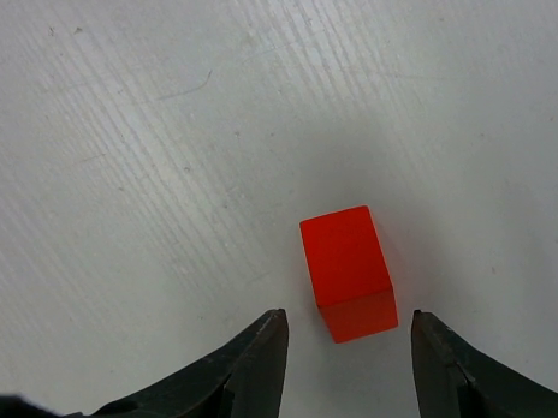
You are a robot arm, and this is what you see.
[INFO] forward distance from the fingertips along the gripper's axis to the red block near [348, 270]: 1.4 centimeters
